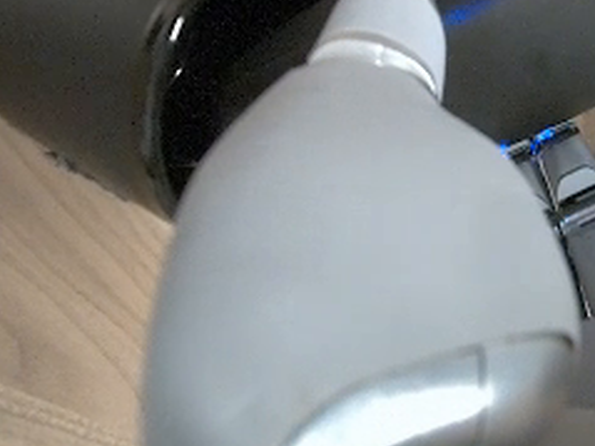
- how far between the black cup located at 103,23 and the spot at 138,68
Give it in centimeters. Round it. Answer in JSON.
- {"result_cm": 2}
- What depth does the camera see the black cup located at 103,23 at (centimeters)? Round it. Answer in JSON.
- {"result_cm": 16}
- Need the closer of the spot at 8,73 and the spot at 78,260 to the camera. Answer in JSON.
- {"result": "spot at 8,73"}
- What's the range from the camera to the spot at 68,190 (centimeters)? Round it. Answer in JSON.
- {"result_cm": 27}
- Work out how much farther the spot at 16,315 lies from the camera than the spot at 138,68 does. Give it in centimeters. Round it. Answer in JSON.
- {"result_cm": 12}
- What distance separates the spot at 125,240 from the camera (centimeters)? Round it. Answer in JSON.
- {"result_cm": 29}
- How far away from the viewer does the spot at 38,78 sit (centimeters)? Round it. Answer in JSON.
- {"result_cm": 19}
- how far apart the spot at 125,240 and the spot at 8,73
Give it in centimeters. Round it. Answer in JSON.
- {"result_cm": 11}
